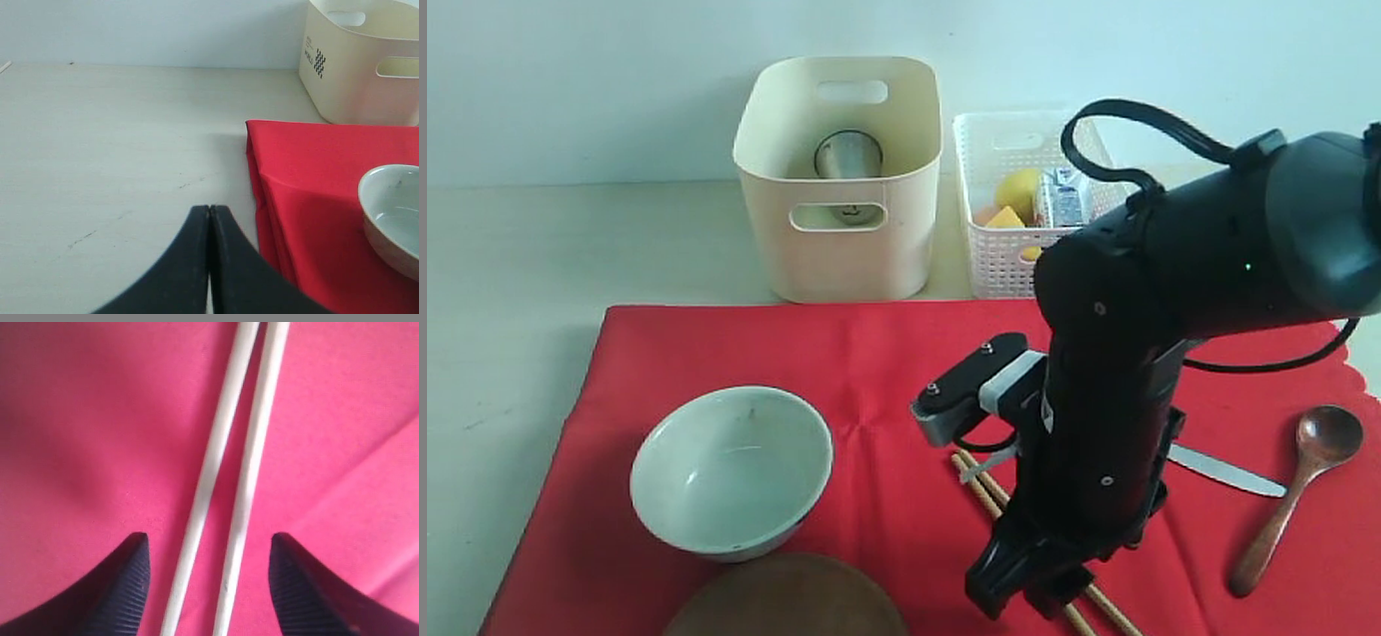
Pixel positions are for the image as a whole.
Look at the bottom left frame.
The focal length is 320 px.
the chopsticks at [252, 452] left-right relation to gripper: right
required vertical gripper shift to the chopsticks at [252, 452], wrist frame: 4 centimetres up
